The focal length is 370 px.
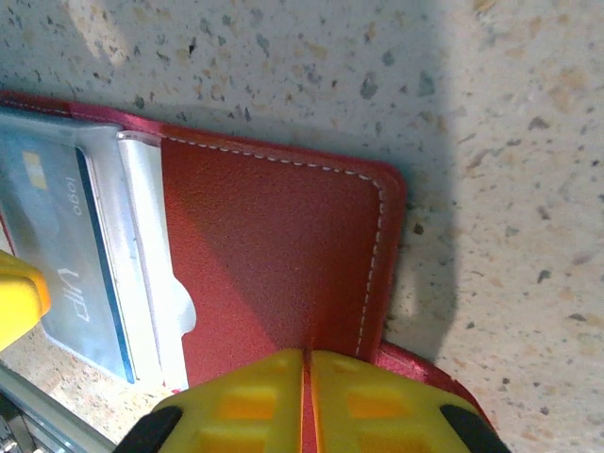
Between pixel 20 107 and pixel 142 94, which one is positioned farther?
pixel 20 107

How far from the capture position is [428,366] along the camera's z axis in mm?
80

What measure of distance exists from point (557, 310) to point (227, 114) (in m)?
0.076

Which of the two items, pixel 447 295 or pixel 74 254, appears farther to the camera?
pixel 74 254

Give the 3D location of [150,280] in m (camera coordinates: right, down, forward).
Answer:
(-0.048, 0.016, 0.114)

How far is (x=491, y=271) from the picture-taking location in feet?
0.218

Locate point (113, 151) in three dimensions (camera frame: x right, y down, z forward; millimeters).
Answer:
(-51, -21, 99)

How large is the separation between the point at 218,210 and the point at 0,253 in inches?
3.49

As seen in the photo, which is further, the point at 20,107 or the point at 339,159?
the point at 20,107

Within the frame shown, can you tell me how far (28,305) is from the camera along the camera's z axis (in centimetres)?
11.3

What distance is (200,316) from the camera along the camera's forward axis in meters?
0.110

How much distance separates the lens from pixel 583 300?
0.199ft

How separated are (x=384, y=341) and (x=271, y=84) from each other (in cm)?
6.1

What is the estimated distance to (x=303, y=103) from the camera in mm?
73

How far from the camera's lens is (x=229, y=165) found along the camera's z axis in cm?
8.5

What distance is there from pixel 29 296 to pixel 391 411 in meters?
0.111

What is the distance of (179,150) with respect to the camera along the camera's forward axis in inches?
3.58
